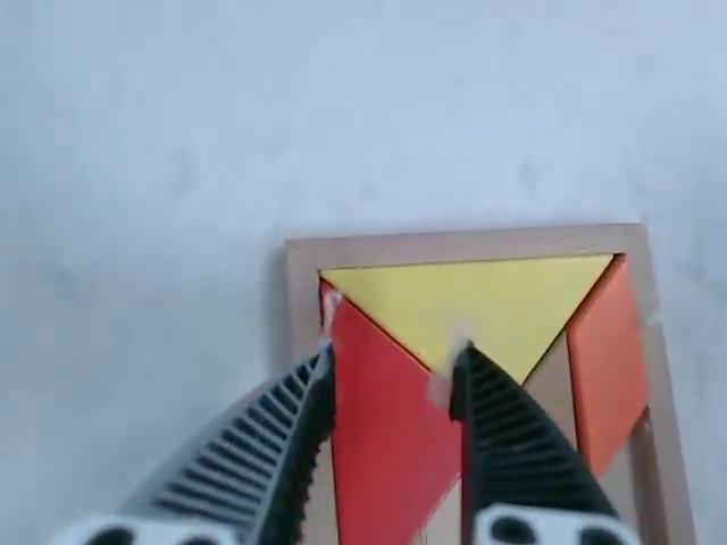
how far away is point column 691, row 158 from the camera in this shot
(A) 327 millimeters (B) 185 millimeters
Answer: (B)
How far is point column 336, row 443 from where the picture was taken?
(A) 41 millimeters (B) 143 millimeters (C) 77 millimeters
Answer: (B)
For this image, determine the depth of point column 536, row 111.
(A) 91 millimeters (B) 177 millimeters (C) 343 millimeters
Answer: (B)
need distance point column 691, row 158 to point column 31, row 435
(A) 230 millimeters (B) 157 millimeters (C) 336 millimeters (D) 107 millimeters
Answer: (A)
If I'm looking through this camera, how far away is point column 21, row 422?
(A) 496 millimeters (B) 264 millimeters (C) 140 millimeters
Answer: (C)
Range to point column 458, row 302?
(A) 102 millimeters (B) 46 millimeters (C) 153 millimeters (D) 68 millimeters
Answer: (C)
